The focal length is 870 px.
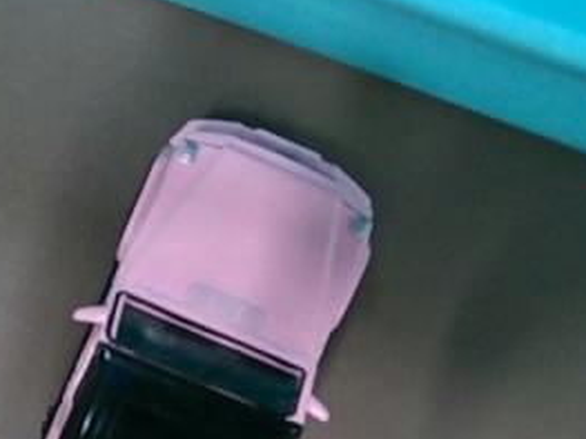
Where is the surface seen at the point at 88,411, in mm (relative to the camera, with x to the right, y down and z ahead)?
(-38, 36, 156)

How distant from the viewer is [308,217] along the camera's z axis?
0.572 feet

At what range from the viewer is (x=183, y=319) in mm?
166

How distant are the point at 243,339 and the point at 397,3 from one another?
7.7 centimetres

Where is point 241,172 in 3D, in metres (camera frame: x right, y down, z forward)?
(-0.010, -0.009, 0.172)

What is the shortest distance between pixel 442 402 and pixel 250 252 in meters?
0.07

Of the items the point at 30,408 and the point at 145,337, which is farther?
the point at 30,408

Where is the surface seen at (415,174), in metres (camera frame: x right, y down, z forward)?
(0.027, -0.009, 0.204)

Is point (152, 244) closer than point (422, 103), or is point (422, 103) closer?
point (152, 244)

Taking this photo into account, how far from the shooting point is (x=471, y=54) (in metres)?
0.13

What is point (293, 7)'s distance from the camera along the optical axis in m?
0.15

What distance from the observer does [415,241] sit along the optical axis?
20.5 cm

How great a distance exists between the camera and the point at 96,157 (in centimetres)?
19.4

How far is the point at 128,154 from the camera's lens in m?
0.20

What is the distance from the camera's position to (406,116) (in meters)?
0.20

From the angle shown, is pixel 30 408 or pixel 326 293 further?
pixel 30 408

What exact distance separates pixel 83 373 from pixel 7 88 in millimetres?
70

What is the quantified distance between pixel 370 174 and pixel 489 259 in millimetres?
33

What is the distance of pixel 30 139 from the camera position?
0.19 m

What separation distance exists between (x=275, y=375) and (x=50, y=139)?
0.07 meters

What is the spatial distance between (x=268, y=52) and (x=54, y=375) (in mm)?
88
